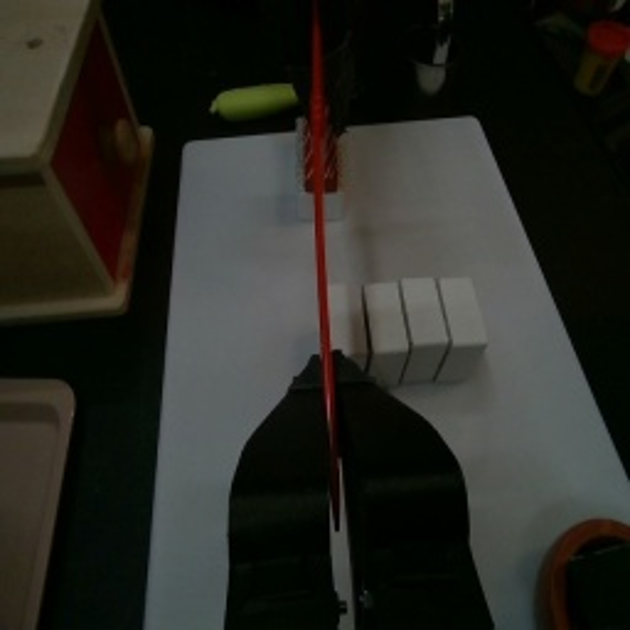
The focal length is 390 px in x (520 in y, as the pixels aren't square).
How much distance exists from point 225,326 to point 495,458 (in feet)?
0.598

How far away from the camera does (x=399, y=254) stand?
0.291 meters

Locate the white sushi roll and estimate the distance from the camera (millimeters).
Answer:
(417, 330), 216 millimeters

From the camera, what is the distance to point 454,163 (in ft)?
1.086

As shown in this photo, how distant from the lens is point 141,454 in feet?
0.751

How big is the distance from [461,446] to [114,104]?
0.289 metres

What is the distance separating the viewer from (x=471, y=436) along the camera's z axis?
23.3 cm

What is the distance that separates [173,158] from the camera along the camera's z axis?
1.085 feet

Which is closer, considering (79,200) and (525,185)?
(79,200)

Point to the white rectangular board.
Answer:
(247,296)

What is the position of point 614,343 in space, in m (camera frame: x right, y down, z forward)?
(0.206, 0.013, 0.264)

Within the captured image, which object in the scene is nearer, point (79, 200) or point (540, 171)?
point (79, 200)

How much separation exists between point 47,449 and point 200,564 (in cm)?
11.1

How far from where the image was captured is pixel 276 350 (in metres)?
0.256

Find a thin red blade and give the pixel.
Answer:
[323, 271]

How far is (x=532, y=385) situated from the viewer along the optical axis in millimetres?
248

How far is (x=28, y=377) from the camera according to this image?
24.7 cm

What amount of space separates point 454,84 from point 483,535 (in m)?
0.314

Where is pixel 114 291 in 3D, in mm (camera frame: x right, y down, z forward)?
(-140, -14, 266)
